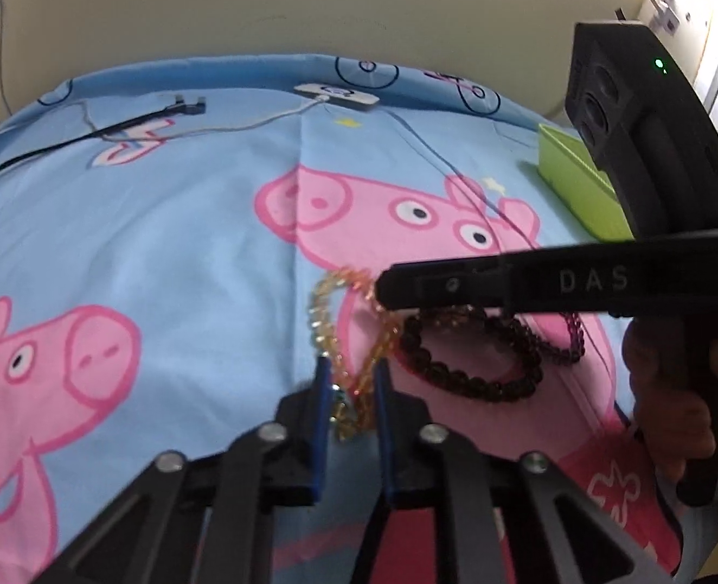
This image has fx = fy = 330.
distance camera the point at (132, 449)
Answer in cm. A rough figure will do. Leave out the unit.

9

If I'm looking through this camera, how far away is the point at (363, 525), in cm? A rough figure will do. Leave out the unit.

9

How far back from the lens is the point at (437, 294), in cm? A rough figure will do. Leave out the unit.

13

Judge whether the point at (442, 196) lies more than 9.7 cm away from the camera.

yes

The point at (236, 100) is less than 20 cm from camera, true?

no

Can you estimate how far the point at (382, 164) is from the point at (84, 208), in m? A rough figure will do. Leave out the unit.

0.23

